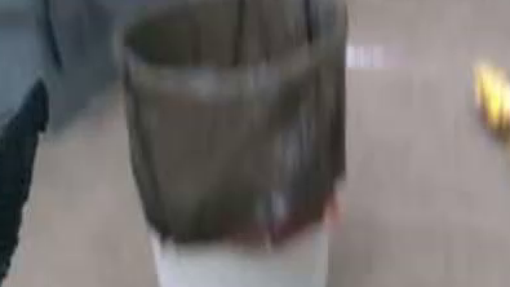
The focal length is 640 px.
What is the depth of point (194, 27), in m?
0.772
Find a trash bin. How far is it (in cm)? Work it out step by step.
Location: (200, 133)
Endpoints: (133, 168), (344, 168)
Apparent size = 344 - 133 = 211 px
Actual size ~ 21.1 cm
Depth = focal length * actual size / apparent size = 640 * 21.1 / 211 = 64.0 cm
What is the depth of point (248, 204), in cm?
60.6
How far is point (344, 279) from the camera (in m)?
0.765
